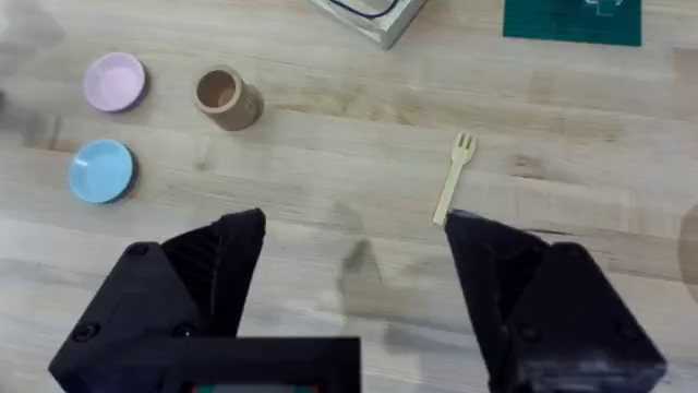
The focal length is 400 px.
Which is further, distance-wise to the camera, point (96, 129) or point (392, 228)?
point (96, 129)

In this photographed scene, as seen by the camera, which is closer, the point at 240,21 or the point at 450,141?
the point at 450,141

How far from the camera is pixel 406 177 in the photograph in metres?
0.464

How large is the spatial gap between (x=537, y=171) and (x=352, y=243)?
0.225 meters

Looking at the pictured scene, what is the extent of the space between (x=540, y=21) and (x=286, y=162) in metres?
0.355

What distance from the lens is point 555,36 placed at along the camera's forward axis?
48.3 cm

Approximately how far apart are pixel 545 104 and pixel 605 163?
0.094 metres

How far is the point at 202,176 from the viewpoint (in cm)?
48.2

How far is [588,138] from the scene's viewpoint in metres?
0.458

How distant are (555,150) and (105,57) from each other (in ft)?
1.858

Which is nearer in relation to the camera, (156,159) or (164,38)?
(156,159)

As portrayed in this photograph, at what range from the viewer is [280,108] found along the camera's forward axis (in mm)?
491

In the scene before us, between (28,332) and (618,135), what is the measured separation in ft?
2.351

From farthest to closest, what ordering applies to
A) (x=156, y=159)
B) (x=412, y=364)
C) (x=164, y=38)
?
1. (x=164, y=38)
2. (x=156, y=159)
3. (x=412, y=364)

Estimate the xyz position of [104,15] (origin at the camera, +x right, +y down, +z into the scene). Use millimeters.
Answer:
(-336, -235, 535)

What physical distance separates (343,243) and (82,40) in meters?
0.442

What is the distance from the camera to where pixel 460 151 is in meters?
0.460

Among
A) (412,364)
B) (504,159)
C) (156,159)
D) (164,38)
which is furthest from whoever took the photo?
(164,38)

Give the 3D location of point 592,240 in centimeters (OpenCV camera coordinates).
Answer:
(26.1, 5.5, 43.5)

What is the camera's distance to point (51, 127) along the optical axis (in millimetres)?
508

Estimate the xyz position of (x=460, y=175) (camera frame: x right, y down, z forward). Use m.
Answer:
(0.123, -0.018, 0.460)

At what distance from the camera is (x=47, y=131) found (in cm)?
50.8

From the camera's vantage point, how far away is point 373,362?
0.428m
